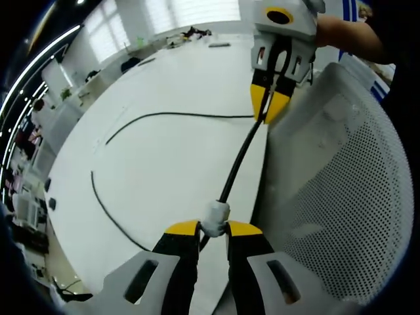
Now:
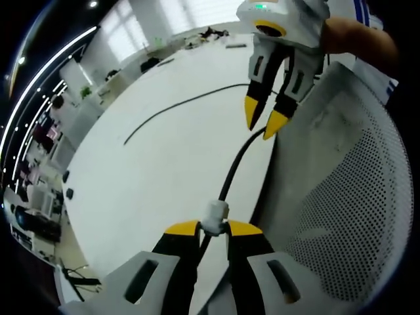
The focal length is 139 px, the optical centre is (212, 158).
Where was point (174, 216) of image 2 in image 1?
[166, 225]
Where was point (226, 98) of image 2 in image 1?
[212, 97]
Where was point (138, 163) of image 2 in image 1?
[121, 169]
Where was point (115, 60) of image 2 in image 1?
[95, 60]
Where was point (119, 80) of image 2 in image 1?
[98, 81]
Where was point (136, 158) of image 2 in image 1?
[119, 163]
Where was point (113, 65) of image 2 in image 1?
[94, 66]
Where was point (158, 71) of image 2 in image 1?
[139, 70]
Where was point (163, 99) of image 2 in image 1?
[144, 99]
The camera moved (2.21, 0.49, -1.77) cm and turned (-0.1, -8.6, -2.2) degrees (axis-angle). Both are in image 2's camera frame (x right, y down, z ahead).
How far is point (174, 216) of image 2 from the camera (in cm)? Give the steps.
Same point in image 1: (166, 225)
Lens distortion: too large to triangulate
Estimated depth ≈ 27.3 cm
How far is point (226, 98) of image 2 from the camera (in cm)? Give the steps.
Same point in image 1: (212, 97)
Lens distortion: too large to triangulate
Estimated depth ≈ 44.2 cm
